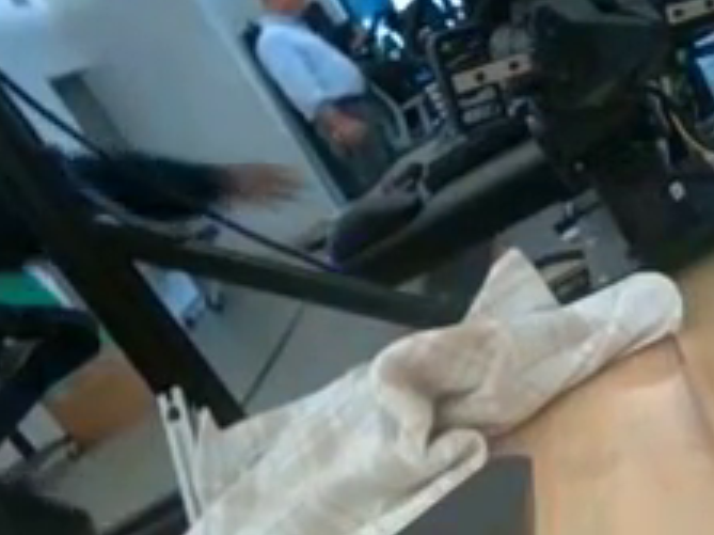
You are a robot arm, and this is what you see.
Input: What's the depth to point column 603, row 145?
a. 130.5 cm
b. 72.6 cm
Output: b
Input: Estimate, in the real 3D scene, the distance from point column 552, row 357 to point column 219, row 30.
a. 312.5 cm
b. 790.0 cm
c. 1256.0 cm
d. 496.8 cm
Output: d
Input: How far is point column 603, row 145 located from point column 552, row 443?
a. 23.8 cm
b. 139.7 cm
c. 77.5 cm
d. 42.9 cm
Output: a
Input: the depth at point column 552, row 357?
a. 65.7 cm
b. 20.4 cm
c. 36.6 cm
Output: a
